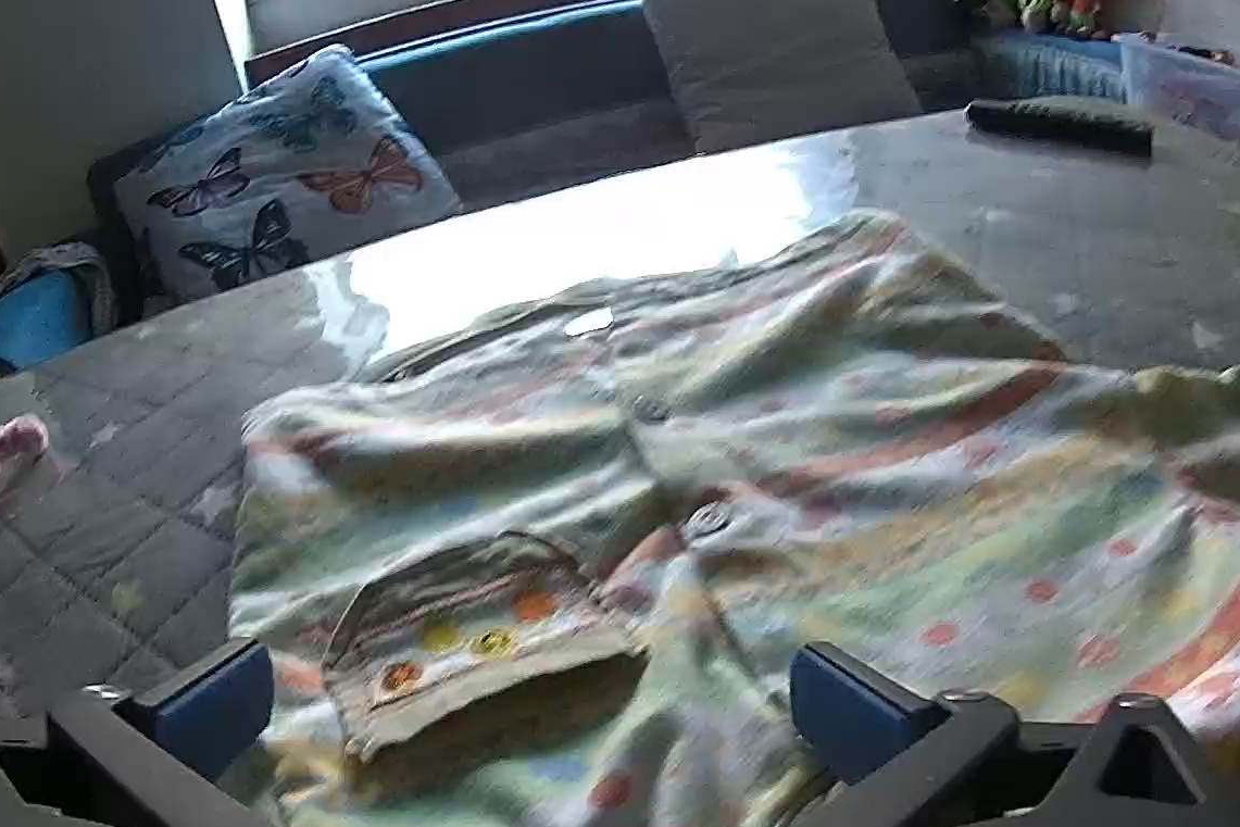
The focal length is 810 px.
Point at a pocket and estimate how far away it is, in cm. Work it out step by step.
Location: (464, 626)
Endpoints: (326, 686), (593, 581)
Size in the image = sqrt((593 - 326)^2 + (686 - 581)^2) = 287 px
True size ≈ 8.4 cm
Depth = focal length * true size / size in the image = 810 * 8.4 / 287 = 23.7 cm
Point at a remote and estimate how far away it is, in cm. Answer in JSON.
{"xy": [1019, 121], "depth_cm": 51.9}
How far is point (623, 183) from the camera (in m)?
0.56
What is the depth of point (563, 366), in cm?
35.0
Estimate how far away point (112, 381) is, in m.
0.47
